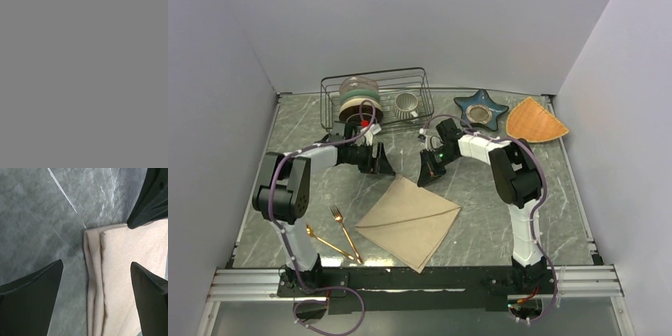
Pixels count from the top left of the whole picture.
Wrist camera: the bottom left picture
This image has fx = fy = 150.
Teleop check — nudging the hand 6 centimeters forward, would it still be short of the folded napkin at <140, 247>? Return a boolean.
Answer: True
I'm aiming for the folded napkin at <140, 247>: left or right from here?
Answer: Right
